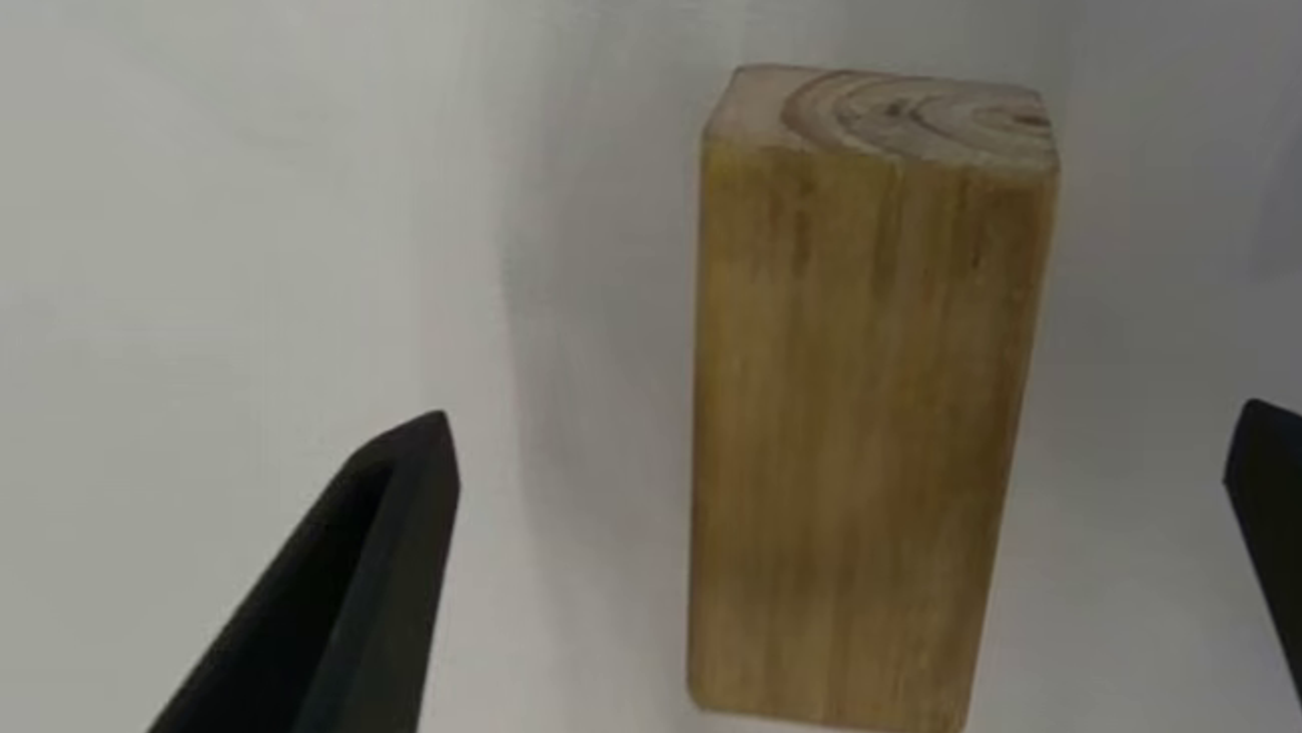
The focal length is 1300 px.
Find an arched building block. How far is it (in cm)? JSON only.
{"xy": [868, 391], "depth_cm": 11.0}
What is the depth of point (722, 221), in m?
0.104
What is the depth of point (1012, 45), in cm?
12.1
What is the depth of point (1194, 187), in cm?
12.6
